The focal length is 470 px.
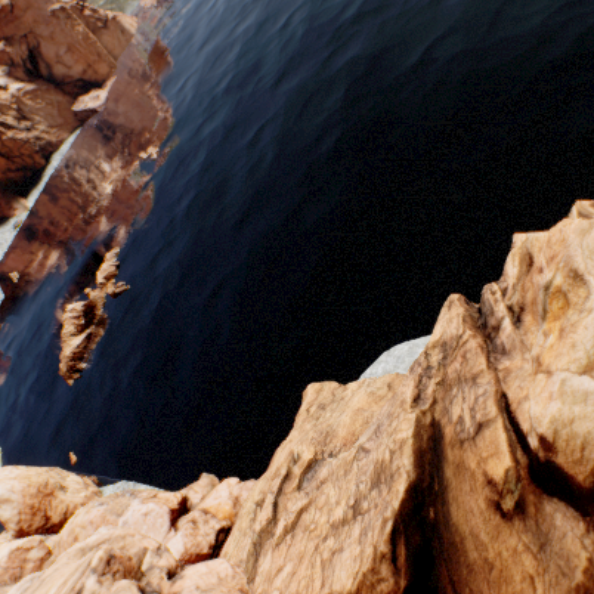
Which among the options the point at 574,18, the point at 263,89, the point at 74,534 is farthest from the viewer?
the point at 263,89

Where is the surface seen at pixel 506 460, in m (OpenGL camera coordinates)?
(4.57, -3.58, -9.65)

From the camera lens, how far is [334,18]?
2199 inches

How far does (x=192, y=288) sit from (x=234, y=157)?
16.8m

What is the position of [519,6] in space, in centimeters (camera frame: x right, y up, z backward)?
(1794, 2314, -3748)

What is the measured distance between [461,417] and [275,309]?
90.4 ft

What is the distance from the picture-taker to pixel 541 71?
32796 millimetres

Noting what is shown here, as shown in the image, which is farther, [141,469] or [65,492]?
[141,469]

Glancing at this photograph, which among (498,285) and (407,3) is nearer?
(498,285)

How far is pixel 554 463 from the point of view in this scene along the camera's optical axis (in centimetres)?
867

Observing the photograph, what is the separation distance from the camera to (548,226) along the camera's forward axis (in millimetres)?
26773

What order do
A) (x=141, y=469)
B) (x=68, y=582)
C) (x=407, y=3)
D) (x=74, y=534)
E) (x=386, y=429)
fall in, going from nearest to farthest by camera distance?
1. (x=386, y=429)
2. (x=68, y=582)
3. (x=74, y=534)
4. (x=141, y=469)
5. (x=407, y=3)

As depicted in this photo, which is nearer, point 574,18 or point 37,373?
point 574,18

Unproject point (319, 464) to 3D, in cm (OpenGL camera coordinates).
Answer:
(103, -713, -1958)

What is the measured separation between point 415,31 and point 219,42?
3975 cm

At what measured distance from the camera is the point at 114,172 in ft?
249

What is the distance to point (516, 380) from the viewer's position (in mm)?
10569

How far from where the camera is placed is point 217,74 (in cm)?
6913

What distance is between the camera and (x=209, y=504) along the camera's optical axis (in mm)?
30681

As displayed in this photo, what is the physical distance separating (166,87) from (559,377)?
82.5 meters

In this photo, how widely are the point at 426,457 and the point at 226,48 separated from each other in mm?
72827

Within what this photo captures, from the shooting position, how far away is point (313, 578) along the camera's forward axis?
42.2ft

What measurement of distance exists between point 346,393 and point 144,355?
25.4 m
